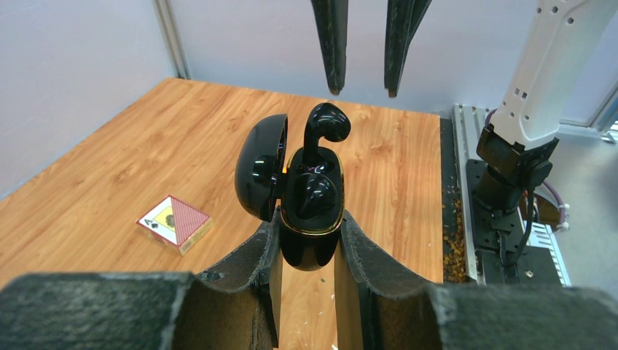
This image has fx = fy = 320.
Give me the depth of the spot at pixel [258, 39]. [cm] 76.7 centimeters
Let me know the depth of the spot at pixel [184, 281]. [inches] 1.3 inches
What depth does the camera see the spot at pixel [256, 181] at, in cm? 10.1 centimeters
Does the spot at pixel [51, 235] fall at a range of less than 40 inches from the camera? yes
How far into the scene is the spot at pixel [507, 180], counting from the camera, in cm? 44.2 centimeters
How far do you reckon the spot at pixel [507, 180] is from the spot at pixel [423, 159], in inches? 7.0 inches
